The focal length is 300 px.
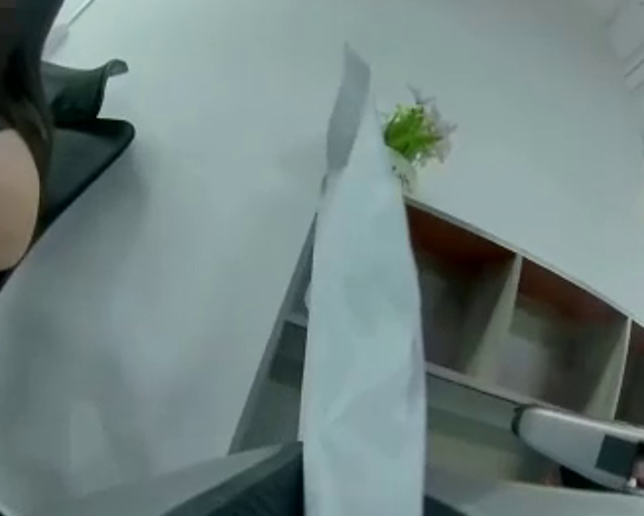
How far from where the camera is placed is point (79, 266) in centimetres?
48.7

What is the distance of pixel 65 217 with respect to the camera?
512 millimetres

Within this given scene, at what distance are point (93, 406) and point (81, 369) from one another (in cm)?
7.5

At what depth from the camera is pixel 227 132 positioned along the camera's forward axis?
59.6 centimetres

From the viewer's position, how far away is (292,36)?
0.70m

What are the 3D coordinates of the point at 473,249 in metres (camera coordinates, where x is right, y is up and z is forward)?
(0.251, 0.019, 0.470)

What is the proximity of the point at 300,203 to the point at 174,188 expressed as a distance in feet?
0.83

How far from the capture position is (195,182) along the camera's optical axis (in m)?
0.56

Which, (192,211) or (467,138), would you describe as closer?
(192,211)

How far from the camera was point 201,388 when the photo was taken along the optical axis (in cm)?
44.7

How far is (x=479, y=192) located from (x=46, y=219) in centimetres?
80.9

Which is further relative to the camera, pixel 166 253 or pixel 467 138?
pixel 467 138

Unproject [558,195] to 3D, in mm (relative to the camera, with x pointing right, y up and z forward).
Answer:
(589, 172, 646)

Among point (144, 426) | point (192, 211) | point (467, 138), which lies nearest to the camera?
point (144, 426)

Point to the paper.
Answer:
(359, 333)

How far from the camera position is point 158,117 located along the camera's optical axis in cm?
59.7

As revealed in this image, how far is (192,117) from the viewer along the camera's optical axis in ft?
1.98

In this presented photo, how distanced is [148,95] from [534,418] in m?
0.87
